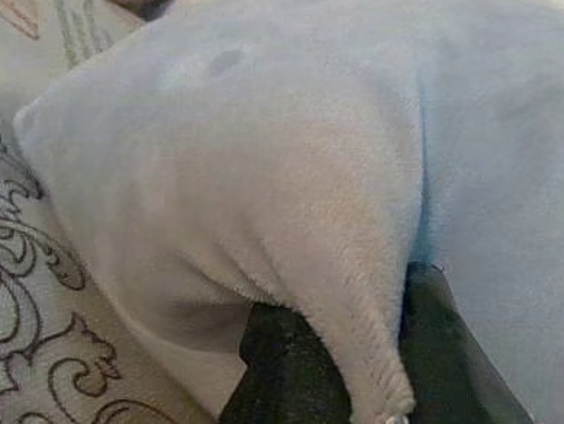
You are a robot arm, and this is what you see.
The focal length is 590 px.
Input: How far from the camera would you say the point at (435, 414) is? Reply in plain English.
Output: The range from the camera to the point at (435, 414) is 58 mm.
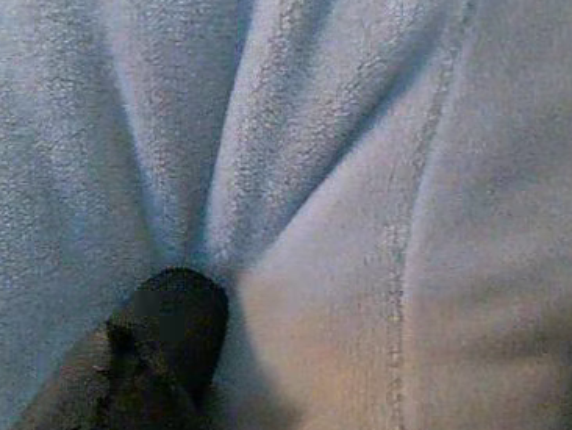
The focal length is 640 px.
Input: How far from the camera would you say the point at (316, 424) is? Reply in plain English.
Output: The range from the camera to the point at (316, 424) is 77 mm.
